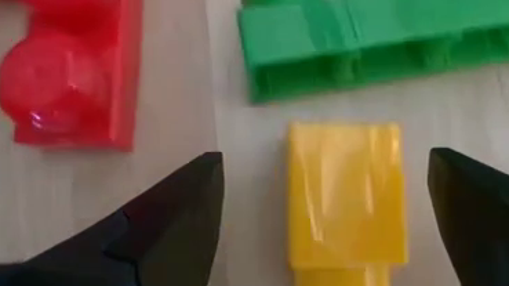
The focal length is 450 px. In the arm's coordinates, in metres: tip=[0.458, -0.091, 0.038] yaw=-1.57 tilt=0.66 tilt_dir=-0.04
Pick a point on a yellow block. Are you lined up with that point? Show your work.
Yellow block: at (349, 242)
Going straight down, the gripper lands at: (318, 173)
Error right in the picture ~ 0.008 m
Error up in the picture ~ -0.017 m
Picture right, in the arm's axes = (cos(yaw), sin(yaw)) = (cos(-1.57), sin(-1.57)) = (0.001, -1.000)
Picture up, in the arm's axes = (-sin(yaw), cos(yaw)) = (1.000, 0.001)
Move = error right * picture right + error up * picture up = 0.008 * (0.001, -1.000) + (-0.017) * (1.000, 0.001) = (-0.017, -0.008) m
Target = tip + move = (0.458, -0.091) + (-0.017, -0.008) = (0.441, -0.099) m
Distance to move = sqrt((-0.017)**2 + (-0.008)**2) = 0.019 m
Lined up (within 0.02 m)? 0.019 < 0.02, so yes
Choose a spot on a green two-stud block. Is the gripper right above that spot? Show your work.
Green two-stud block: at (493, 8)
Going straight down, the gripper lands at: (318, 173)
Error right in the picture ~ 0.053 m
Error up in the picture ~ 0.048 m
Picture right, in the arm's axes = (cos(yaw), sin(yaw)) = (cos(-1.57), sin(-1.57)) = (0.001, -1.000)
Picture up, in the arm's axes = (-sin(yaw), cos(yaw)) = (1.000, 0.001)
Move = error right * picture right + error up * picture up = 0.053 * (0.001, -1.000) + 0.048 * (1.000, 0.001) = (0.048, -0.053) m
Target = tip + move = (0.458, -0.091) + (0.048, -0.053) = (0.506, -0.144) m
Distance to move = sqrt(0.048**2 + (-0.053)**2) = 0.072 m
Lined up (within 0.02 m)? 0.072 >= 0.02, so no
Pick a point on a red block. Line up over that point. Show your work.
Red block: at (66, 78)
Going straight down, the gripper lands at: (318, 173)
Error right in the picture ~ -0.065 m
Error up in the picture ~ 0.023 m
Picture right, in the arm's axes = (cos(yaw), sin(yaw)) = (cos(-1.57), sin(-1.57)) = (0.001, -1.000)
Picture up, in the arm's axes = (-sin(yaw), cos(yaw)) = (1.000, 0.001)
Move = error right * picture right + error up * picture up = -0.065 * (0.001, -1.000) + 0.023 * (1.000, 0.001) = (0.023, 0.065) m
Target = tip + move = (0.458, -0.091) + (0.023, 0.065) = (0.481, -0.026) m
Distance to move = sqrt(0.023**2 + 0.065**2) = 0.069 m
Already lined up (within 0.02 m)? 0.069 >= 0.02, so no
